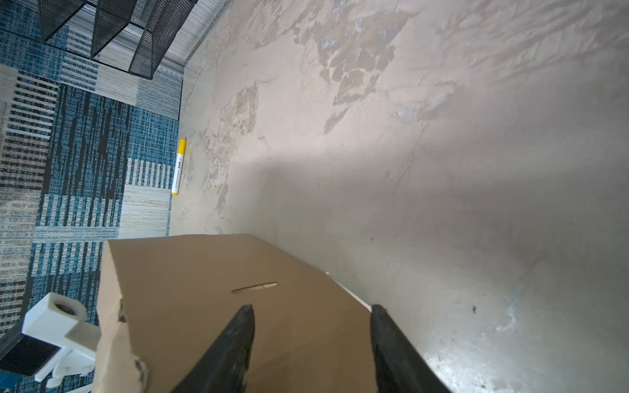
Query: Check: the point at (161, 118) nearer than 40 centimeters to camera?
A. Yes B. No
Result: B. No
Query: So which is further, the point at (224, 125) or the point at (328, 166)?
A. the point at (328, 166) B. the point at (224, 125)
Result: B. the point at (224, 125)
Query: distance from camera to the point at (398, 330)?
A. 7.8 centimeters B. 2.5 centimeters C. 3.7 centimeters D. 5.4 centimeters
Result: A. 7.8 centimeters
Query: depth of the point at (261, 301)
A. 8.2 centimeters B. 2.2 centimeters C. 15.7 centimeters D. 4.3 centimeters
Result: C. 15.7 centimeters
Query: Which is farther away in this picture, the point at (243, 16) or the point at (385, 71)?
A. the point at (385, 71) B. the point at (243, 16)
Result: B. the point at (243, 16)
